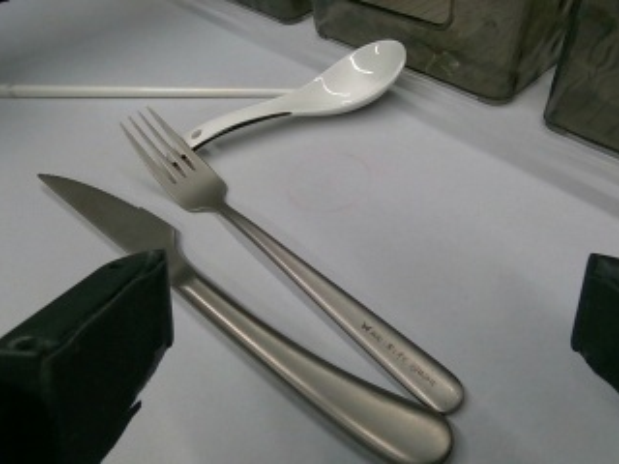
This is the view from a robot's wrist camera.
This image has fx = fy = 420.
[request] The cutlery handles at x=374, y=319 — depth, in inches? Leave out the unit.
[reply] 5.6
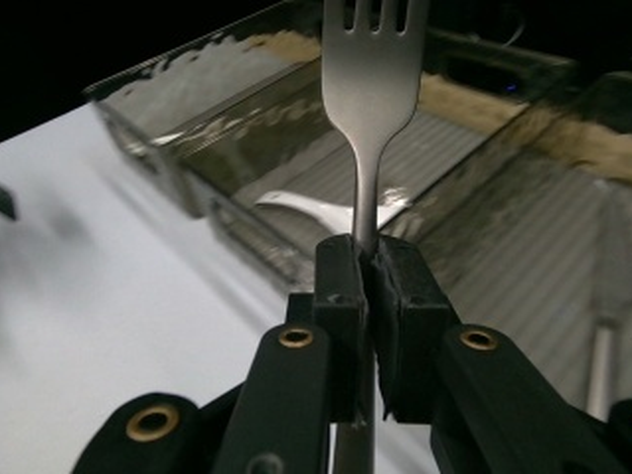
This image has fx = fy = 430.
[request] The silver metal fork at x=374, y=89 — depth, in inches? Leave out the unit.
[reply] 3.6
